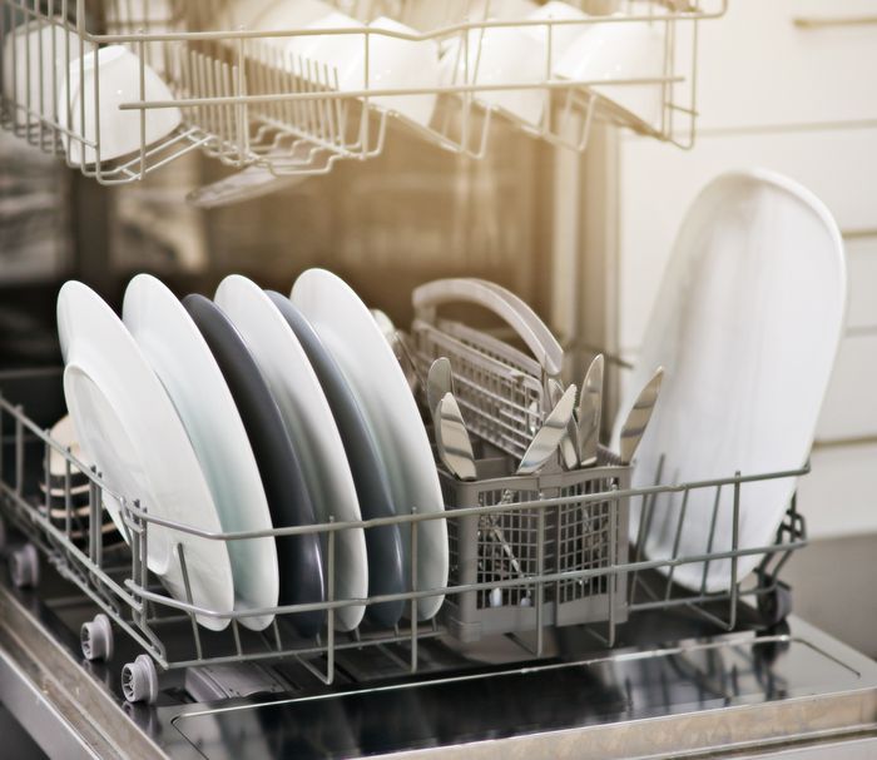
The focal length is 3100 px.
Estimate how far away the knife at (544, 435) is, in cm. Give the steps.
Edge pixels: (575, 386), (523, 474)
Actual size parallel to the image plane ≈ 7.0 cm
Apparent size = √((575 − 523)² + (474 − 386)²) = 102 px
Distance = focal length × actual size / apparent size = 3100 × 7.0 / 102 = 212.7 cm
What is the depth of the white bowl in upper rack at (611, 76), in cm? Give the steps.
Edge pixels: (645, 21), (645, 128)
Actual size parallel to the image plane ≈ 7.9 cm
Apparent size = 128 − 21 = 107 px
Distance = focal length × actual size / apparent size = 3100 × 7.9 / 107 = 228.9 cm
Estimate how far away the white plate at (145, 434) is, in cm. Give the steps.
Edge pixels: (68, 283), (213, 629)
Actual size parallel to the image plane ≈ 25.7 cm
Apparent size = √((213 − 68)² + (629 − 283)²) = 375 px
Distance = focal length × actual size / apparent size = 3100 × 25.7 / 375 = 212.5 cm
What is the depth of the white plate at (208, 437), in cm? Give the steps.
Edge pixels: (145, 273), (275, 608)
Actual size parallel to the image plane ≈ 24.5 cm
Apparent size = √((275 − 145)² + (608 − 273)²) = 359 px
Distance = focal length × actual size / apparent size = 3100 × 24.5 / 359 = 211.6 cm
